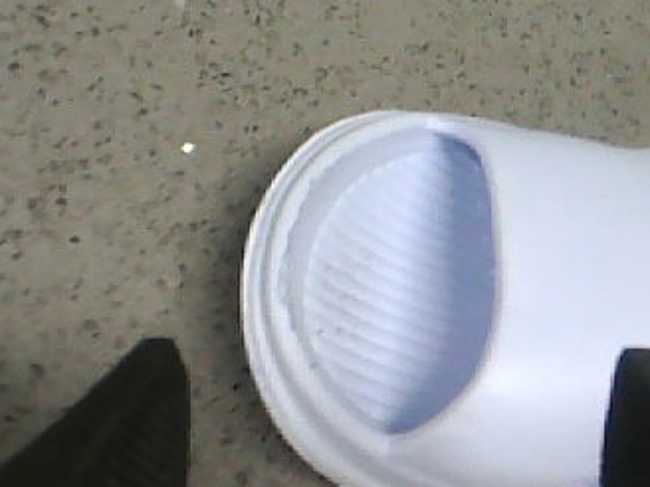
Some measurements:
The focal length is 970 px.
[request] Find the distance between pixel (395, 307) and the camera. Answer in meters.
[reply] The camera is 0.214 meters from pixel (395, 307).
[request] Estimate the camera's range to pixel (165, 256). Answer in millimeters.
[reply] Depth: 223 millimeters.
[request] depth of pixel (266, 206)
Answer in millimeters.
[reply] Around 205 millimeters.
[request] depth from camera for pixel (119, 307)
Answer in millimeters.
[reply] The camera is 216 millimeters from pixel (119, 307).
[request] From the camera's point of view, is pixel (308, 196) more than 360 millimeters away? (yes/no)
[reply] no
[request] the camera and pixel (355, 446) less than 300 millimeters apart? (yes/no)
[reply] yes
